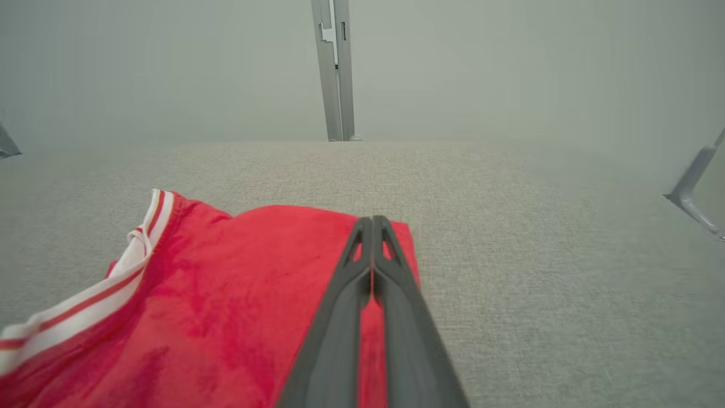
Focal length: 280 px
Which one is farther, camera-wise: the spot at pixel (486, 233) or the spot at pixel (186, 160)? the spot at pixel (186, 160)
Could you figure out which of the spot at pixel (478, 299) and the spot at pixel (273, 144) is farther away? the spot at pixel (273, 144)
Which one is farther, camera-wise: the spot at pixel (467, 208) or the spot at pixel (439, 134)? the spot at pixel (439, 134)
What's the straight distance from the spot at pixel (436, 195) over to the spot at pixel (273, 144)? 267 mm
Give me the range from the camera to the spot at pixel (436, 195). 289 mm
Tell me how far it is between the spot at pixel (467, 208) and the spot at pixel (186, 160). 360 mm
